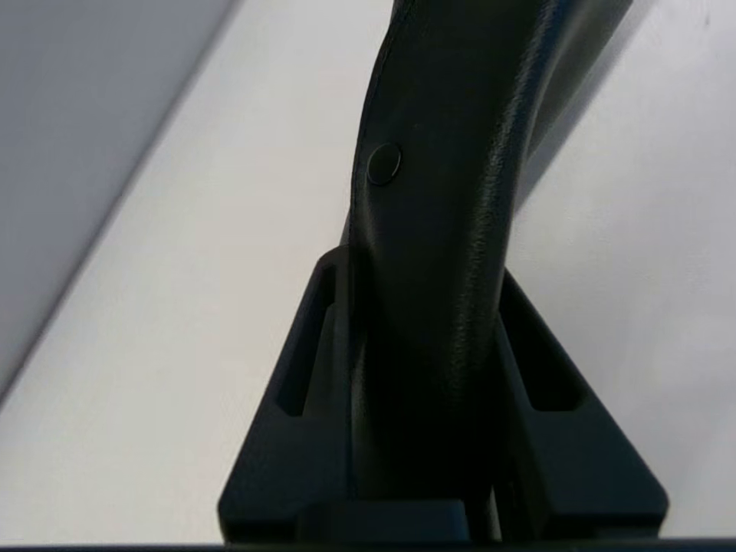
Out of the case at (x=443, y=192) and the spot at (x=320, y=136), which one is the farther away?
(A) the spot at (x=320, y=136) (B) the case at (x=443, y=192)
(A) the spot at (x=320, y=136)

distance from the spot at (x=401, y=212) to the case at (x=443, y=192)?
1.0 centimetres

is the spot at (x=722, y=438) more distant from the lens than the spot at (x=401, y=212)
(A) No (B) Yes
(B) Yes

